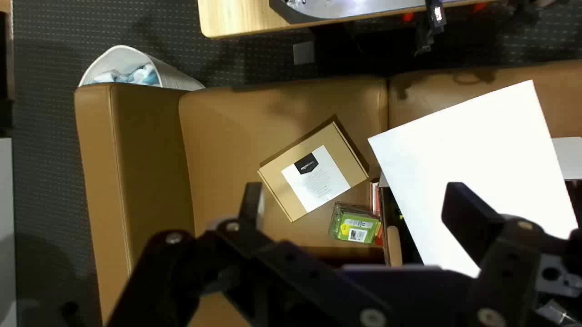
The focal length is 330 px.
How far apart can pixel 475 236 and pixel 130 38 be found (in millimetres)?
1603

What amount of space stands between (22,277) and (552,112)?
2.382m

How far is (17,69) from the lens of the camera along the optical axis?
1583 mm

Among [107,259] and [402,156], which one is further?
[107,259]

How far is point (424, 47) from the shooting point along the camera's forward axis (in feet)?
1.941

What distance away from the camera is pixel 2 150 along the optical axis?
1647 mm

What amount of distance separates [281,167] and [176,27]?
88.9 centimetres

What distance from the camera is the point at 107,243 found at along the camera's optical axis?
0.784 meters

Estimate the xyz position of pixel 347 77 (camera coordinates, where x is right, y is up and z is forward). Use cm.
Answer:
(14.1, 22.7, 87.4)

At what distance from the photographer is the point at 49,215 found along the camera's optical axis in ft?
5.497

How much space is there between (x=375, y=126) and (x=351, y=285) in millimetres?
796

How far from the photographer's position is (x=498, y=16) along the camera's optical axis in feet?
3.639

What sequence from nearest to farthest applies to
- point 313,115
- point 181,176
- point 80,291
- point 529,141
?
point 529,141, point 313,115, point 181,176, point 80,291

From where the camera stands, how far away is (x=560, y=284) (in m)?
0.114

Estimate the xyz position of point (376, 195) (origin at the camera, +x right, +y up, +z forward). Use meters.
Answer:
(0.214, -0.079, 0.853)

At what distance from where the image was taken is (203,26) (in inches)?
23.59

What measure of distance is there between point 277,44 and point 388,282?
4.255ft

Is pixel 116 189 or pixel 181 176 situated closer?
pixel 116 189

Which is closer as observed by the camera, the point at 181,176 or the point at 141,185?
the point at 141,185

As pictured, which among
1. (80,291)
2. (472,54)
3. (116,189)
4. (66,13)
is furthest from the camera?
(80,291)

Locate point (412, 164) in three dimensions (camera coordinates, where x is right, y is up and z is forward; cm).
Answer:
(19.1, 0.0, 53.5)

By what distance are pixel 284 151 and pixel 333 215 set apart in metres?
0.214

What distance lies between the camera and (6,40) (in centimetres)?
156.9
